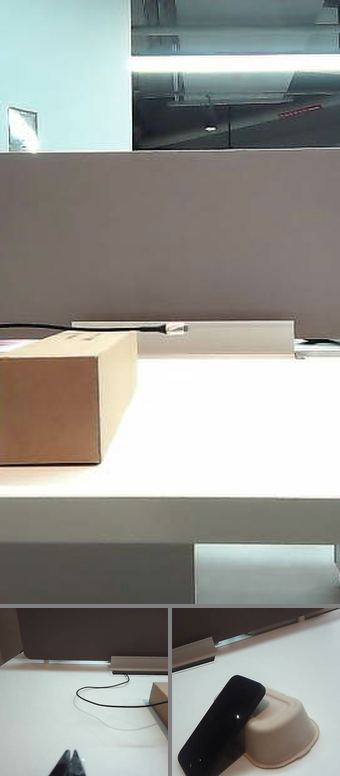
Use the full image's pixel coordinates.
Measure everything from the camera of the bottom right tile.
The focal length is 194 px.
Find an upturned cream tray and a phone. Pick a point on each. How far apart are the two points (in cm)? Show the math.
Upturned cream tray: at (284, 728), depth: about 23.7 cm
Phone: at (222, 728), depth: about 25.9 cm
Difference across the image: about 7.7 cm
Depth difference = 25.9 - 23.7 = 2.2 cm
Distance = sqrt(difference across the image^2 + depth difference^2) = sqrt(7.7^2 + 2.2^2) = 8.0 cm
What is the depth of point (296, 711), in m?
0.244
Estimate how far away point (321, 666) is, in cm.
41.3
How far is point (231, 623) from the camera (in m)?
0.692
